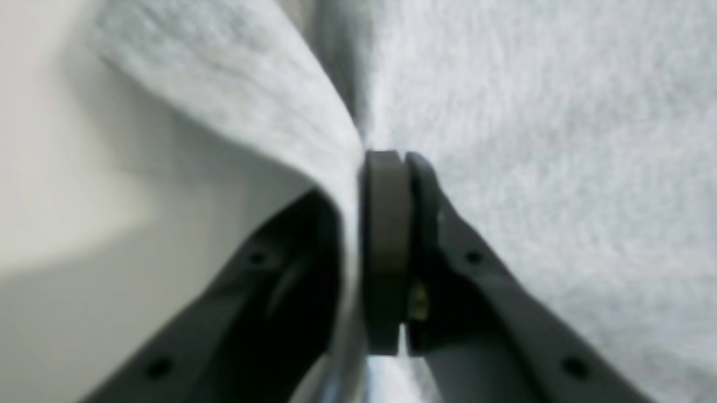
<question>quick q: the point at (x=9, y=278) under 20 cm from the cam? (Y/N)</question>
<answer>Y</answer>
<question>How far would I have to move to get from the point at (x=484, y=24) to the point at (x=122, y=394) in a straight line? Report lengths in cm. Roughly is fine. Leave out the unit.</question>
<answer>12</answer>
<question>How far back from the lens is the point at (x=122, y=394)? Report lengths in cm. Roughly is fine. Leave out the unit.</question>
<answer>6</answer>
